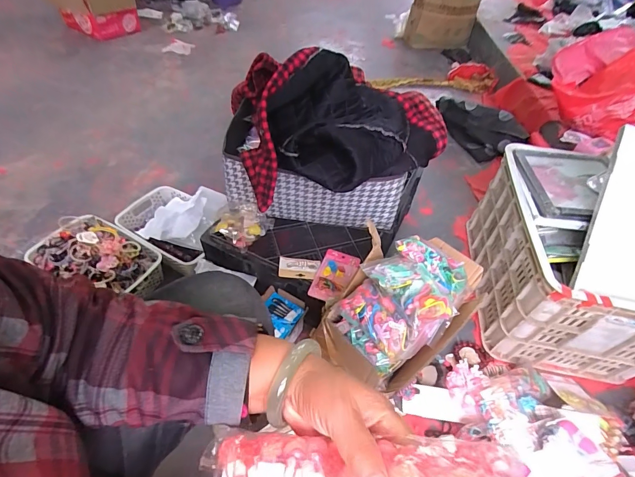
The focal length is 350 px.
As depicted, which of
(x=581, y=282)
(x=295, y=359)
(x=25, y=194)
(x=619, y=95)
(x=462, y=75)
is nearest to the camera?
(x=295, y=359)

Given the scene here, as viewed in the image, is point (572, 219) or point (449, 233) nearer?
point (572, 219)

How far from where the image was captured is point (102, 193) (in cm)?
117.0

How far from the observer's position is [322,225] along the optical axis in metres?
0.869

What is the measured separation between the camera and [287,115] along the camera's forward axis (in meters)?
0.700

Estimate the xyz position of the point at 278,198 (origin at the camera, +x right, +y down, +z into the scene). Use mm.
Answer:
(-90, -92, 793)

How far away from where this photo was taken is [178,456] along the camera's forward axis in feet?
2.301

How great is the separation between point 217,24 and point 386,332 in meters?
2.642

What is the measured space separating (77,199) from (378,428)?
126.5 cm

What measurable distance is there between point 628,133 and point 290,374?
33.62 inches

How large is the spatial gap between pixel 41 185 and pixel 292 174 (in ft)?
3.393

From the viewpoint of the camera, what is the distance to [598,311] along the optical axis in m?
0.653

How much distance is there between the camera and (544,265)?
2.228 feet

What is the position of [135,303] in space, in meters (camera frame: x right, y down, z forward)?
(-0.162, 0.057, 0.308)

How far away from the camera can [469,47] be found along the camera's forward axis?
2.139 m

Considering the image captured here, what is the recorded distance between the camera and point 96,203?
1.144 meters

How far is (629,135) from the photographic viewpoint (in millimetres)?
715

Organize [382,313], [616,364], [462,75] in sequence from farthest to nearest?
[462,75] → [616,364] → [382,313]

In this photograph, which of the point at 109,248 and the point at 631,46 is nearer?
the point at 109,248

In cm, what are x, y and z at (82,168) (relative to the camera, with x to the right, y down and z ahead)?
(-90.9, -27.0, 134.5)

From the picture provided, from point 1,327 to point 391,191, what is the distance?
0.652 metres

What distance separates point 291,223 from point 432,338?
429mm

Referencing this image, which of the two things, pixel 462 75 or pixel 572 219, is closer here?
pixel 572 219
